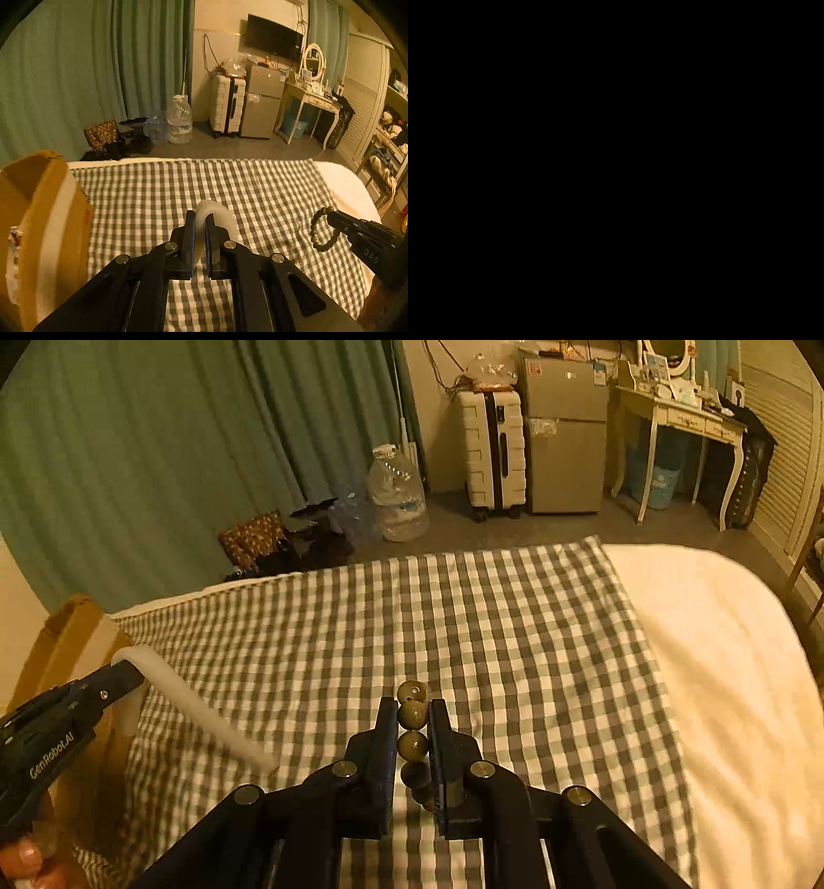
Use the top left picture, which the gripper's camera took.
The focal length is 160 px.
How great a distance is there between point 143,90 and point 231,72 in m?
1.028

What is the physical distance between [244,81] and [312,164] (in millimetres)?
1178

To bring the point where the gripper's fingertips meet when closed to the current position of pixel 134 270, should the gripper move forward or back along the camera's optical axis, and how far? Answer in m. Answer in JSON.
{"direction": "back", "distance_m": 0.070}

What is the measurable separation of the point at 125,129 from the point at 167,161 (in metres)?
1.468

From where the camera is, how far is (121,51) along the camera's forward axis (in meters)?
1.196

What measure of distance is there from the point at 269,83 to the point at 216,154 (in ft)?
2.886

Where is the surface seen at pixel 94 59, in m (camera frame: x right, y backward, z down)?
(-0.982, -0.951, -1.100)

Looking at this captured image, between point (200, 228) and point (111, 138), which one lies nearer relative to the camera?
point (200, 228)

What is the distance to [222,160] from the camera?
352 millimetres

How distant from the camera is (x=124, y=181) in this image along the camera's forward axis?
300 mm

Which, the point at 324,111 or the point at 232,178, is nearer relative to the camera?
the point at 232,178

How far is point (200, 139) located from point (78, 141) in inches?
46.00

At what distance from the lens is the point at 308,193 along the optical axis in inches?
11.77

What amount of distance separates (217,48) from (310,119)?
1.555m

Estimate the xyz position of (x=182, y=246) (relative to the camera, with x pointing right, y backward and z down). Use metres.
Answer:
(-0.008, -0.077, 0.037)

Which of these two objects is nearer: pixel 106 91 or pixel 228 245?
pixel 228 245

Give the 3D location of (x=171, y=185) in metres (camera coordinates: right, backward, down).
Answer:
(-0.050, -0.303, 0.020)

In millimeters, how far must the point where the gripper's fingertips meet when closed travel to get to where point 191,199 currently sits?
156

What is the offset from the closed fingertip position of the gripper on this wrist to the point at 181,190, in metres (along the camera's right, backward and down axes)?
(-0.029, -0.166, -0.005)

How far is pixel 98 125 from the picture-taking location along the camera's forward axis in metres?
1.257

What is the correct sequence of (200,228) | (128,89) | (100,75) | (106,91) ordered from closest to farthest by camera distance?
(200,228) → (100,75) → (106,91) → (128,89)

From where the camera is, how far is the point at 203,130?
169.0 centimetres

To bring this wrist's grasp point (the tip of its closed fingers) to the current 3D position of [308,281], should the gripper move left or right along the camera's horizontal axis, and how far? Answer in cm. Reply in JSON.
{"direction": "right", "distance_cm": 4.7}

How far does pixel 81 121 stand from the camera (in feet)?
3.471

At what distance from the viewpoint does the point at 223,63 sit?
4.125ft

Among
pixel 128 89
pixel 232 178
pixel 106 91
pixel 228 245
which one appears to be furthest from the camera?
pixel 128 89

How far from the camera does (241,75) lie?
1.191 meters
